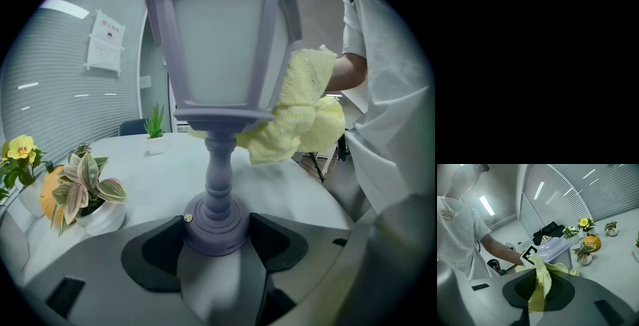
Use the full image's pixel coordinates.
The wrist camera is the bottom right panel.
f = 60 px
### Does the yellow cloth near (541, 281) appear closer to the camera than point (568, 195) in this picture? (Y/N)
Y

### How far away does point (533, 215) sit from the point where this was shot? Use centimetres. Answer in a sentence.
In camera coordinates, point (533, 215) has a depth of 161 cm.

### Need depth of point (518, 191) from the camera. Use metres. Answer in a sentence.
The distance from the camera to point (518, 191) is 1.39 m.

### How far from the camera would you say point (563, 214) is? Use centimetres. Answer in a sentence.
Point (563, 214) is at a depth of 81 cm.

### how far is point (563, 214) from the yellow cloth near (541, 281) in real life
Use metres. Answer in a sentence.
The distance of the yellow cloth near (541, 281) from point (563, 214) is about 1.00 m.

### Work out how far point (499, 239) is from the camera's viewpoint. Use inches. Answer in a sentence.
Point (499, 239) is at a depth of 118 in.

